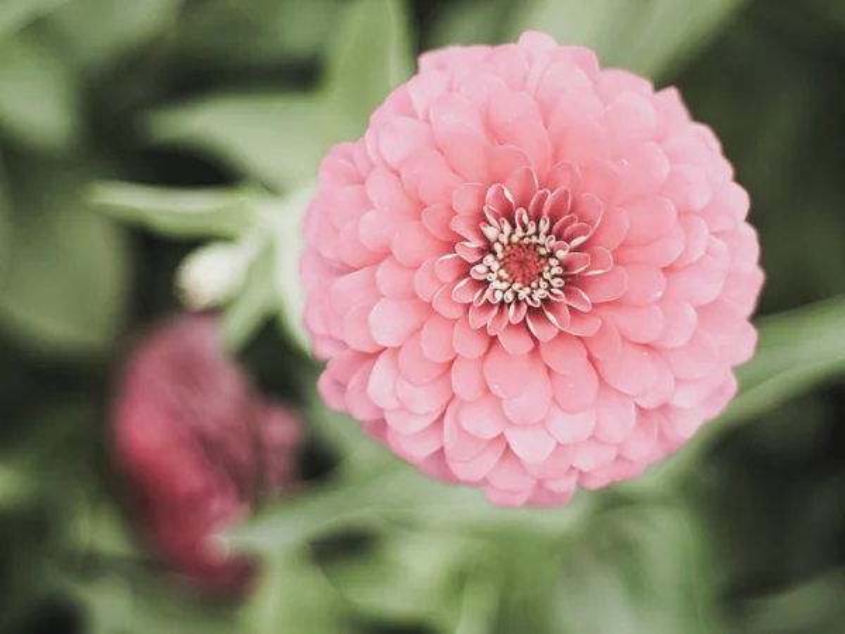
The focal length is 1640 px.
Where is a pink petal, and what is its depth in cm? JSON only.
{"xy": [521, 128], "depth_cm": 24.4}
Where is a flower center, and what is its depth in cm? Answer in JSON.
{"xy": [520, 261], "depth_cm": 25.3}
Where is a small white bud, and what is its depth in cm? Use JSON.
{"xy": [211, 275], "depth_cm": 32.8}
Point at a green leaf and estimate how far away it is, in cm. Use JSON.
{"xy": [396, 503], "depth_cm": 31.1}
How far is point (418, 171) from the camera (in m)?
0.243
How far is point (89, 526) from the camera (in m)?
0.386
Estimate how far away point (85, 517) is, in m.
0.385
